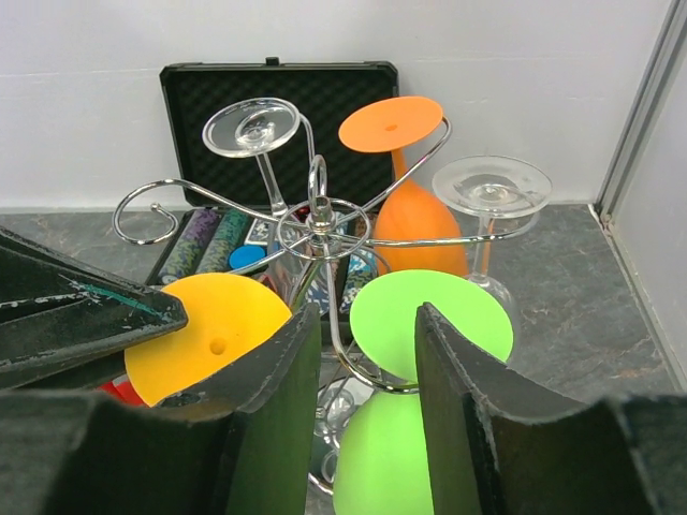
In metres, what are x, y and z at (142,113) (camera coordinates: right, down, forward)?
(-0.314, -0.226, 0.745)

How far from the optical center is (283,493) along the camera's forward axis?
0.274ft

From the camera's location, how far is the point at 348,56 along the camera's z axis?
65.1 cm

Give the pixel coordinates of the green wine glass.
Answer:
[381,461]

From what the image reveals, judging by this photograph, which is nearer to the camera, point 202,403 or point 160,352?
point 202,403

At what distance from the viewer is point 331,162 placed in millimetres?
690

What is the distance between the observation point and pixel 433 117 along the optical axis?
0.32 metres

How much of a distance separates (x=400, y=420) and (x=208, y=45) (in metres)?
0.62

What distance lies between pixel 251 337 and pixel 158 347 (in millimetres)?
41

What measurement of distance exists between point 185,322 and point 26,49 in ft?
2.32

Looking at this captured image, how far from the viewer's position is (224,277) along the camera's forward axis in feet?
0.78

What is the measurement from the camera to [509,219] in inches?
10.00

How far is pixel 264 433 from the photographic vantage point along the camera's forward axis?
7.0 cm

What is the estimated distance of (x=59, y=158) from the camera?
822 millimetres

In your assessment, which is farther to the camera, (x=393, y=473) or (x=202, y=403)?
(x=393, y=473)

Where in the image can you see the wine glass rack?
(320,225)

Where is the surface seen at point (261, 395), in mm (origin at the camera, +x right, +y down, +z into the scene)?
(-13, 23, 77)

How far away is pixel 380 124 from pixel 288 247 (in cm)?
11.9

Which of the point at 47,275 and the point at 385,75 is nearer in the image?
the point at 47,275

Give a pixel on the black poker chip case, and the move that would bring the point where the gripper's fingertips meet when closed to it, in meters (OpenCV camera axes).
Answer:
[333, 88], offset (-0.021, -0.246, 0.480)
